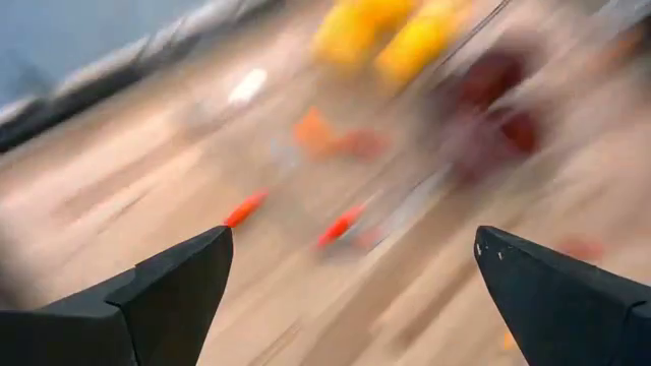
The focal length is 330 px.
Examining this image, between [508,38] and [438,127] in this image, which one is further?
[508,38]

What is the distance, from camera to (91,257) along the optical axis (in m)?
0.31

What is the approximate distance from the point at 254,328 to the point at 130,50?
33.6 cm

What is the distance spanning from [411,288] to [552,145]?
31.2 centimetres

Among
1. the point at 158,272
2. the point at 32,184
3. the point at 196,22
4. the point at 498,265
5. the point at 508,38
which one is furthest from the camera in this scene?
the point at 508,38

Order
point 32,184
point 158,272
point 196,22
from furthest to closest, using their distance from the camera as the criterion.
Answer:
point 196,22 > point 32,184 > point 158,272

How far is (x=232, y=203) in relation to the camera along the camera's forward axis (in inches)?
13.80

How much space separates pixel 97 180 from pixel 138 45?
0.542ft

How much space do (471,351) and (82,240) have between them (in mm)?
411

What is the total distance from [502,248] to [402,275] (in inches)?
11.31

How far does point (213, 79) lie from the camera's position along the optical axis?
39.0cm

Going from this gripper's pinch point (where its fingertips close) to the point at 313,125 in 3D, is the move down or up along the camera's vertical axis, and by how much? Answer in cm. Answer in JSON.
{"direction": "up", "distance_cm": 9.2}

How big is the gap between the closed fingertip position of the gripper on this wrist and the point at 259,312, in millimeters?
250

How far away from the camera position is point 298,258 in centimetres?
34.7

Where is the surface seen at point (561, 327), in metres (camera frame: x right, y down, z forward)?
(0.052, 0.032, 0.073)

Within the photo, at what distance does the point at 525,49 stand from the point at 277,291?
1.741ft

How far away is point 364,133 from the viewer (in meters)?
0.41

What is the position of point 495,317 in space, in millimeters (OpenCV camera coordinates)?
(191, 150, 371)

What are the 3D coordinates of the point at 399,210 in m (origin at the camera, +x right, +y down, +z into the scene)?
(0.084, 0.030, 0.389)

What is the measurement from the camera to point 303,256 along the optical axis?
0.35 m

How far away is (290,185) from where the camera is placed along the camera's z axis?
0.37 meters

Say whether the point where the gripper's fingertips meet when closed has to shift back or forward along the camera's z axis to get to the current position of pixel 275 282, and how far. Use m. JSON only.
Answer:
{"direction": "forward", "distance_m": 0.225}

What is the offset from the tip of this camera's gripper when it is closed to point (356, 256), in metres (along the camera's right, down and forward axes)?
(0.021, 0.059, 0.251)

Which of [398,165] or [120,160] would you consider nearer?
[120,160]

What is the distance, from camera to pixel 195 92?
0.38 m

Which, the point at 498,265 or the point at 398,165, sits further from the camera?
the point at 398,165

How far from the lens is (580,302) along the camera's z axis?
6.8 centimetres
